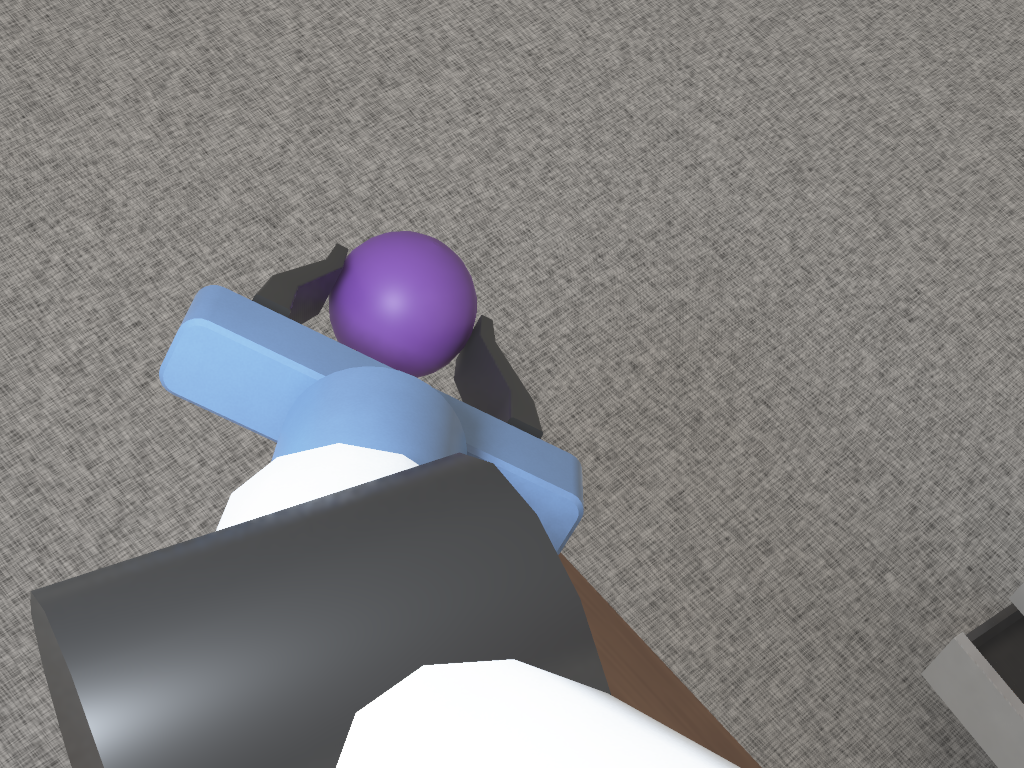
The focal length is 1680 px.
Please determine how far apart the spot at pixel column 391, row 546 and the ball located at column 404, row 302 are.
Measured in 3D, the distance from the spot at pixel column 391, row 546 to the ball located at column 404, row 302 is 24.2 cm.
Does the camera see the spot at pixel column 563, row 584 from a shorter distance than the spot at pixel column 599, row 645? True or false?
true
So how far is the spot at pixel column 540, row 670 from the spot at pixel column 429, row 367?
The straight-line distance between the spot at pixel column 540, row 670 and the spot at pixel column 429, row 367 is 27.0 cm.
Which is nearer to us in this shot, the spot at pixel column 391, row 546 or the ball located at column 404, row 302?
Of the spot at pixel column 391, row 546 and the ball located at column 404, row 302, the lower depth value goes to the spot at pixel column 391, row 546.
What distance is the spot at pixel column 429, row 367 from the camera at?
The distance between the camera and the spot at pixel column 429, row 367 comes out to 63.5 cm.
Which one is farther, camera-wise: the spot at pixel column 982, row 353 or the spot at pixel column 540, row 670?
In this photo, of the spot at pixel column 982, row 353 and the spot at pixel column 540, row 670, the more distant one is the spot at pixel column 982, row 353.
distance camera the spot at pixel column 147, row 712
The depth of the spot at pixel column 147, row 712 is 35.2 cm.
How far would I have to move to get from the spot at pixel column 982, row 353 to the spot at pixel column 563, row 584 in a straight line?
The 3D distance between the spot at pixel column 982, row 353 and the spot at pixel column 563, row 584 comes to 170.5 cm.
